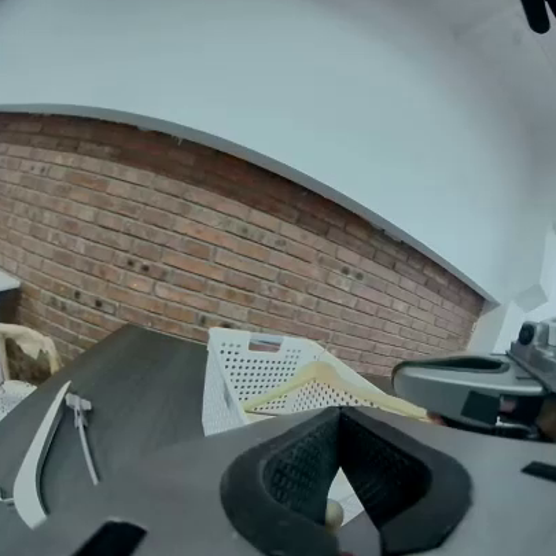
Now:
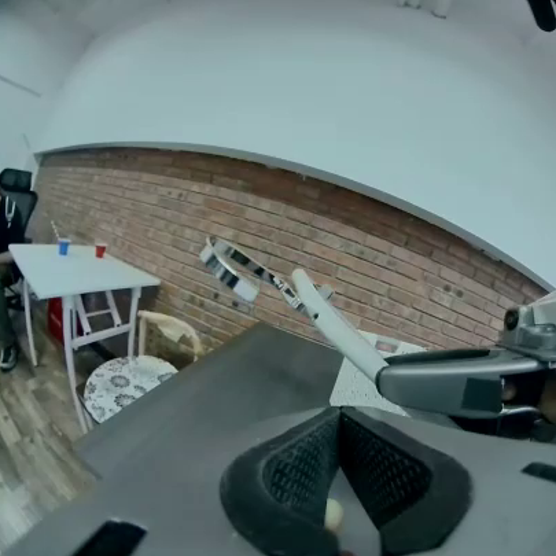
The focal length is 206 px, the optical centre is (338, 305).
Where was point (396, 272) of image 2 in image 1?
[286, 253]
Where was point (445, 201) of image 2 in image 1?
[342, 172]
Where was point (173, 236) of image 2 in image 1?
[32, 223]
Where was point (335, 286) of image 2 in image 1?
[214, 272]
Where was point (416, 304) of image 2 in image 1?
[312, 289]
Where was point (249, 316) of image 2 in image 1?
[115, 317]
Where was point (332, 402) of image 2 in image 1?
[205, 423]
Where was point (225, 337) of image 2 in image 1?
[92, 346]
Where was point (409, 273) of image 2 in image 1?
[302, 255]
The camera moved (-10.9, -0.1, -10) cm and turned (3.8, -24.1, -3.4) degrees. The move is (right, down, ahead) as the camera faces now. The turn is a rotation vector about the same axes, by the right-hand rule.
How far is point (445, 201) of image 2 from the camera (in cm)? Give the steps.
Match in image 1: (342, 172)
Lens distortion: too large to triangulate
Depth ≈ 70.1 cm
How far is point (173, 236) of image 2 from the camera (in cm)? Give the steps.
Match in image 1: (32, 223)
Lens distortion: too large to triangulate
Depth ≈ 86.9 cm
